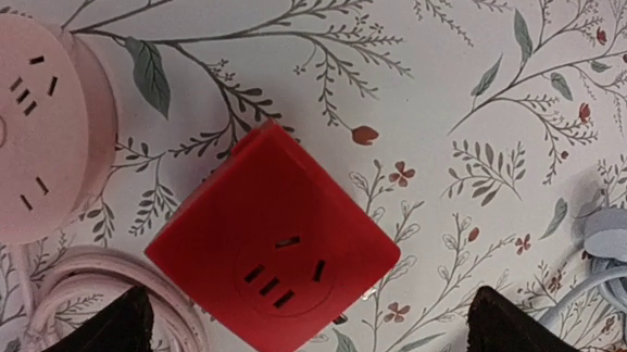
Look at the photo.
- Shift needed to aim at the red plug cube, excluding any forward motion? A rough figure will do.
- 1 centimetre left, 1 centimetre up
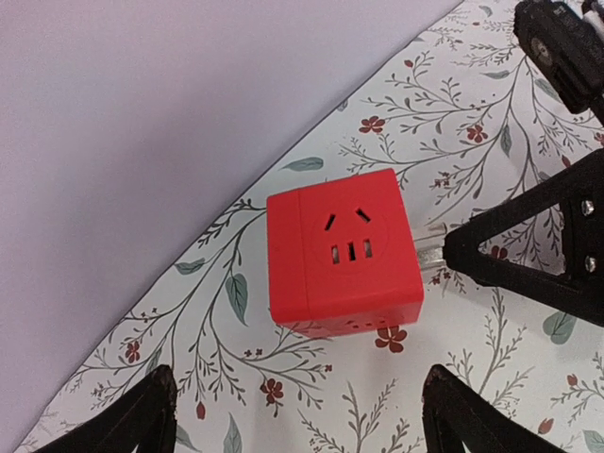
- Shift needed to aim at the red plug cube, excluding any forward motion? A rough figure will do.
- 2 centimetres right, 2 centimetres up
